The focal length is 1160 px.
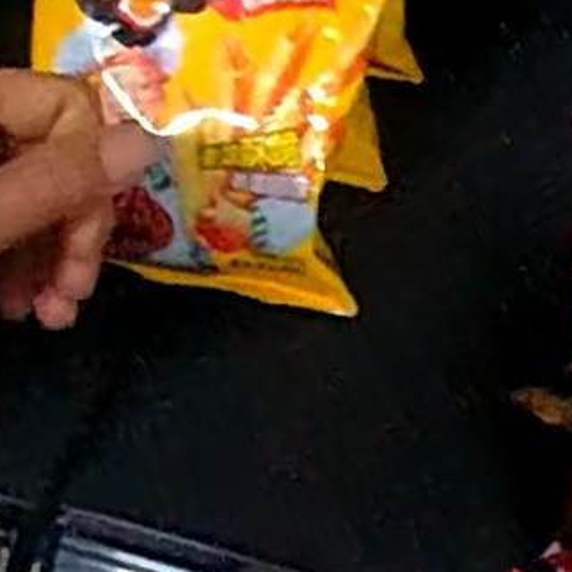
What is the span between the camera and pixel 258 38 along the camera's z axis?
46.3 centimetres

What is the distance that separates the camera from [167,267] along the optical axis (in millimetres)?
490

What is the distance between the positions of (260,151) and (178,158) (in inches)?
1.29

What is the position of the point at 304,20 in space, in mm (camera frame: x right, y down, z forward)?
(7, -107, 460)

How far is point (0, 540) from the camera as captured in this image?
0.43 metres

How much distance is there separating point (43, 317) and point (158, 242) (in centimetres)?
12.9

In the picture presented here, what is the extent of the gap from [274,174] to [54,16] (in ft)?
0.42

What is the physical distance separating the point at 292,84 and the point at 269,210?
0.05m

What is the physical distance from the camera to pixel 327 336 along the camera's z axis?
0.55 m

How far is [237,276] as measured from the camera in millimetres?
488

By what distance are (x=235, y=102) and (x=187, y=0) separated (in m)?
0.05

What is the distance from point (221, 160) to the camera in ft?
1.52

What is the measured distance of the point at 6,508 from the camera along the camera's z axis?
16.82 inches

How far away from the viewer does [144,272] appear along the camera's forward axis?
1.641 ft

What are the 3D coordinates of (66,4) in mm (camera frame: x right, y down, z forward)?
(-95, -122, 495)

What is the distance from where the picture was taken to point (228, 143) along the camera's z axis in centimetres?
46.6

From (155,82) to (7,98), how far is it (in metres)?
0.14

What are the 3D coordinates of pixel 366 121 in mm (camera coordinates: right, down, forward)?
(38, -77, 539)
